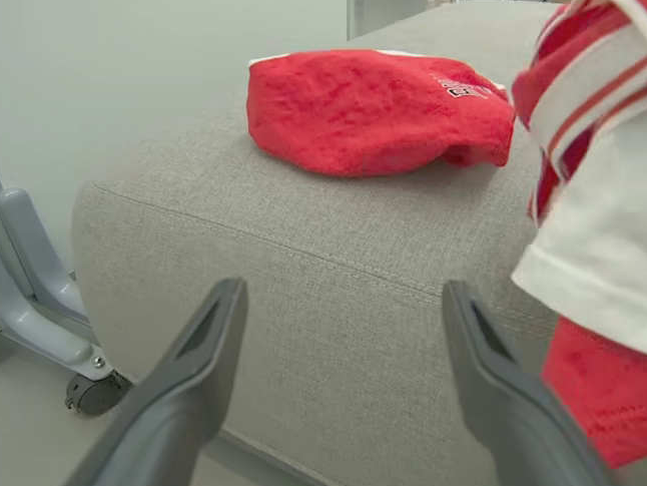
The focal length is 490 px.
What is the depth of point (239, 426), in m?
0.452
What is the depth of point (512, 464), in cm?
7.1
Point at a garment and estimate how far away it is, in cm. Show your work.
Pixel: (359, 112)
Endpoints: (380, 51), (380, 174)
Size in the image = 174 - 51 = 123 px
True size ~ 9.3 cm
Distance = focal length * true size / size in the image = 490 * 9.3 / 123 = 37.0 cm
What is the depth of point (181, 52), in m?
0.821
